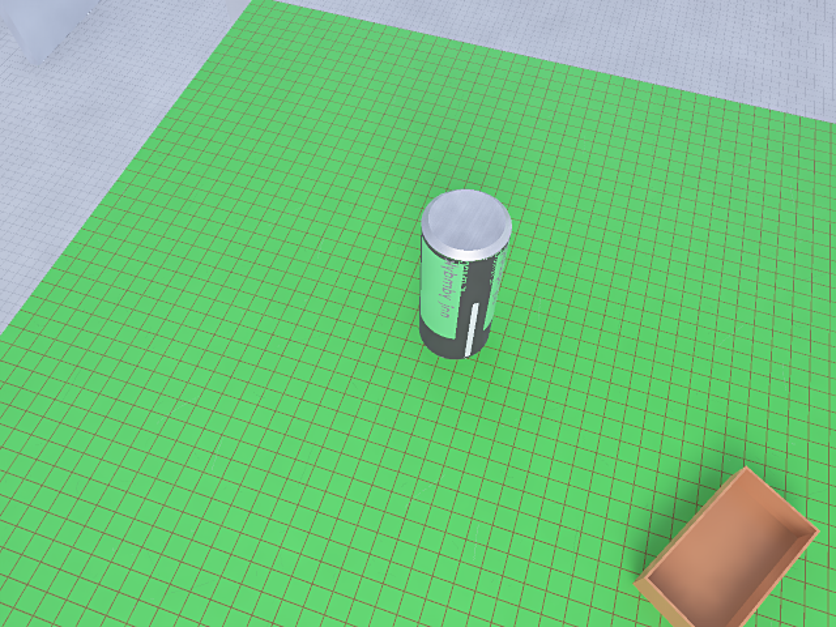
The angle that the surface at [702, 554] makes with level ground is 0 degrees.
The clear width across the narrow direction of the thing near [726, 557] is 50 millimetres.
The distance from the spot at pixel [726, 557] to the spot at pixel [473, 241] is 257 millimetres.
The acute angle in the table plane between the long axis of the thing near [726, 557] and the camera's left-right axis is 41 degrees.
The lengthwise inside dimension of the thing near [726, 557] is 100 millimetres.
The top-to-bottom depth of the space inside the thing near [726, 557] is 22 millimetres.
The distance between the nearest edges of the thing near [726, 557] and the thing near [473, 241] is 177 millimetres.
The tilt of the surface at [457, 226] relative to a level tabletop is 0 degrees.
